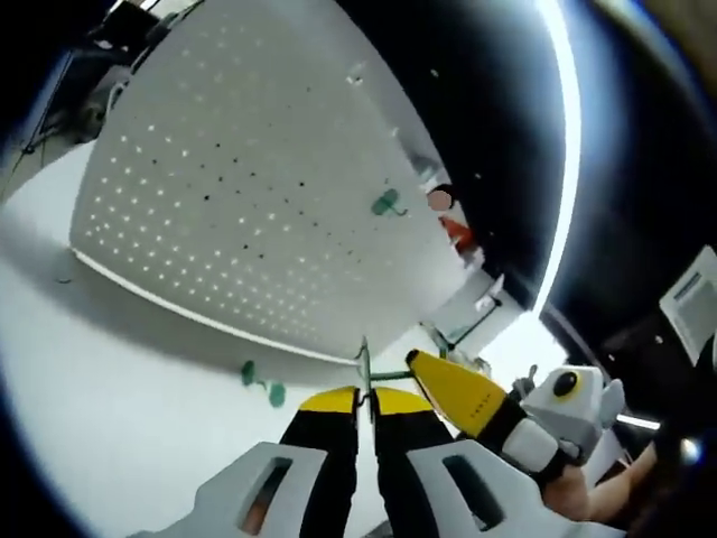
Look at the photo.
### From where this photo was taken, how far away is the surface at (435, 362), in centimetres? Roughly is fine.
10 cm

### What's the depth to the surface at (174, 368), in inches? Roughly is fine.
8 in

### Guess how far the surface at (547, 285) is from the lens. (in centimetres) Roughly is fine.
301 cm

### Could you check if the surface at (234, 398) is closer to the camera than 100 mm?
No

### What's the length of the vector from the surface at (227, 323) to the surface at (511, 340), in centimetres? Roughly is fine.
550 cm

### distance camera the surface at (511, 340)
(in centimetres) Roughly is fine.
436 cm

